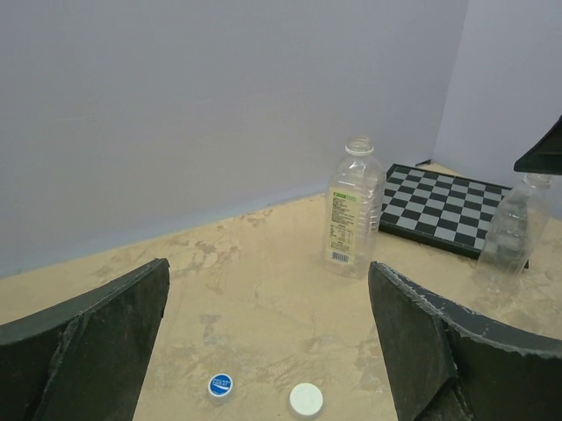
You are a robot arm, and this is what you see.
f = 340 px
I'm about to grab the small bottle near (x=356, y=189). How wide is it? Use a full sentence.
The small bottle near (x=356, y=189) measures 3.4 inches across.

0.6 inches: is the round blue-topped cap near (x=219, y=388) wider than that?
Yep

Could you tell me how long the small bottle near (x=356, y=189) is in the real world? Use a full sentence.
Lengthwise, the small bottle near (x=356, y=189) comes in at around 9.2 inches.

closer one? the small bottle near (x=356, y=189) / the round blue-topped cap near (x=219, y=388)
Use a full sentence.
Looking at the small bottle near (x=356, y=189) and the round blue-topped cap near (x=219, y=388), what sits nearer the lens is the round blue-topped cap.

